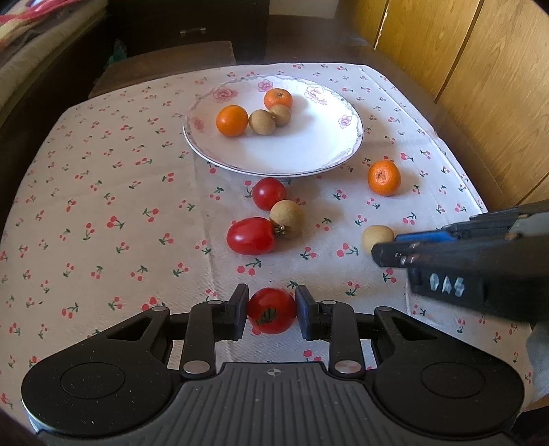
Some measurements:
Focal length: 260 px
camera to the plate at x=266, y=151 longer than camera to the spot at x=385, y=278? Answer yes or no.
Yes
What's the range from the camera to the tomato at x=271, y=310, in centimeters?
14.2 centimeters
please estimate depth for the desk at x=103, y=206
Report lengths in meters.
0.213 meters
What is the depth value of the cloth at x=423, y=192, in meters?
0.250 meters
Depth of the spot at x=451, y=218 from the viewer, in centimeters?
23.5 centimeters
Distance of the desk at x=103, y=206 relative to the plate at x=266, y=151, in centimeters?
17.5 centimeters
